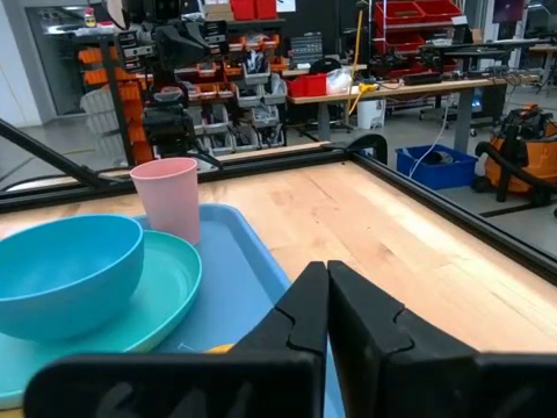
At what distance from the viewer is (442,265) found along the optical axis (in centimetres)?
40.2

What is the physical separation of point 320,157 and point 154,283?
1.583ft

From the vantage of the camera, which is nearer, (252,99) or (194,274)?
(194,274)

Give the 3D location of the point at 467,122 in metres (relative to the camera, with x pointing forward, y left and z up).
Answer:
(3.058, -1.563, 0.716)

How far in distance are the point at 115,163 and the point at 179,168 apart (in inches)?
97.70

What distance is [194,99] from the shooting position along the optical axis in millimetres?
2268

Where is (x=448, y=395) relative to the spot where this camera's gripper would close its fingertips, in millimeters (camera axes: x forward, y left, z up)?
(-69, -5, -1)

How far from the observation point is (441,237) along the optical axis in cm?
45.6

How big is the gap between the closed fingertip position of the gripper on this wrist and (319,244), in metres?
0.370

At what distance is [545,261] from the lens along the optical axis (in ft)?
1.222

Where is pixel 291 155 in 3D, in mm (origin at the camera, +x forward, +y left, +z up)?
(815, -30, 117)

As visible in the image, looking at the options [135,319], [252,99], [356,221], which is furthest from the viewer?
[252,99]

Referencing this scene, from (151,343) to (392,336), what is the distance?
0.280 metres

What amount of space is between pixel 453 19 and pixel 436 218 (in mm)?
5091

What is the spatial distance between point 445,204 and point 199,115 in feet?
6.615

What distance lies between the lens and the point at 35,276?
14.70 inches

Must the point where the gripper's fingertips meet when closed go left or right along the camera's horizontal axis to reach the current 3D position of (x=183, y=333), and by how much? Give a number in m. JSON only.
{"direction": "left", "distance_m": 0.099}

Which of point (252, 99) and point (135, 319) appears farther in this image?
point (252, 99)

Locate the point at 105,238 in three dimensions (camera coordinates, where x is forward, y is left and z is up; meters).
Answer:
(0.399, 0.183, -0.031)

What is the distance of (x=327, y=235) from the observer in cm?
49.7

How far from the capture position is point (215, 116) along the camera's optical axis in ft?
7.734

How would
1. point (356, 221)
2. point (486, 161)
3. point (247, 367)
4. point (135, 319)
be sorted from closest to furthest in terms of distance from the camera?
point (247, 367) < point (135, 319) < point (356, 221) < point (486, 161)

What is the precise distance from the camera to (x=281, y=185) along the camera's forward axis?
27.32 inches

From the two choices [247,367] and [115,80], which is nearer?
[247,367]

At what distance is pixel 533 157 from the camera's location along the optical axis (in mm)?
2360

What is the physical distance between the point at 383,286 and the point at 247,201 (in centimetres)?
31.5

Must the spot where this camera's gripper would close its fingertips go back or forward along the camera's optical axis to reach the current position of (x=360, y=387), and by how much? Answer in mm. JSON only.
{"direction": "back", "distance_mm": 37}
